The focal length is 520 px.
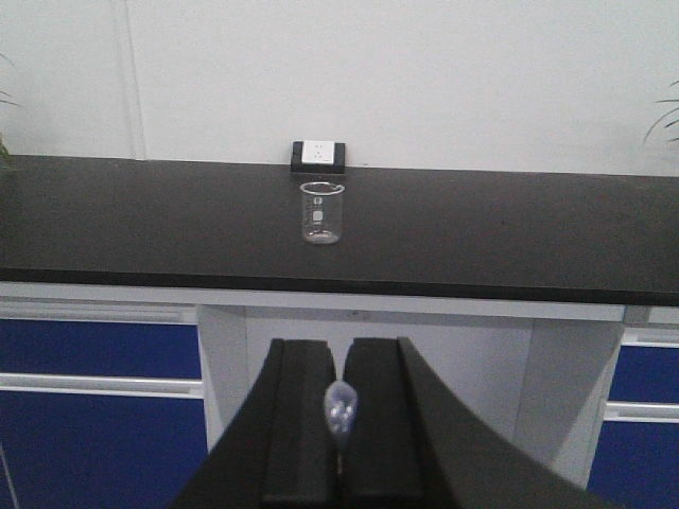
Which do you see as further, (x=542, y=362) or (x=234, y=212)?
(x=542, y=362)

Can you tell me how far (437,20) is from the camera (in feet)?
4.237

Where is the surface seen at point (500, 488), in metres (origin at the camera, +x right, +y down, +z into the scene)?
(0.020, 0.031, 0.065)

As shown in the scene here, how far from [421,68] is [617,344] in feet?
2.685

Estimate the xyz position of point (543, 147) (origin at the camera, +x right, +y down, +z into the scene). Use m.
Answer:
(0.547, -0.241, 1.407)

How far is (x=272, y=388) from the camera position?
0.318 ft

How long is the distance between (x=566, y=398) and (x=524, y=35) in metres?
0.859

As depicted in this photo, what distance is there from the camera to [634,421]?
0.880 metres

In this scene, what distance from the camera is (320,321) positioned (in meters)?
1.258

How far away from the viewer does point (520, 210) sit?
1.095 metres

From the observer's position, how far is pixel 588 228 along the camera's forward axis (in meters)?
1.002

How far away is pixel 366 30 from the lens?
1306mm

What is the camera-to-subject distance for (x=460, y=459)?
0.071 m

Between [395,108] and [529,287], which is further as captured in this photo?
[395,108]

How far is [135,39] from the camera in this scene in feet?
4.369

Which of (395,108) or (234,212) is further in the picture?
(395,108)

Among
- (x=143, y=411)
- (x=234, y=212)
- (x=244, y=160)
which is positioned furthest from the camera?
(x=244, y=160)

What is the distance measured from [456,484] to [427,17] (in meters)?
1.365

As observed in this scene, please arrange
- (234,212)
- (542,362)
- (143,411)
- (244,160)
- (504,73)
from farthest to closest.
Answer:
(244,160) → (504,73) → (542,362) → (234,212) → (143,411)

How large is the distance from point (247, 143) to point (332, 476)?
1.403m

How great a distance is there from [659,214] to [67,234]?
1.148 meters

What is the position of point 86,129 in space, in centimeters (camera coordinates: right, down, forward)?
(-68.2, -29.2, 142.5)

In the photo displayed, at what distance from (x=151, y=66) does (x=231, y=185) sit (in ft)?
1.356
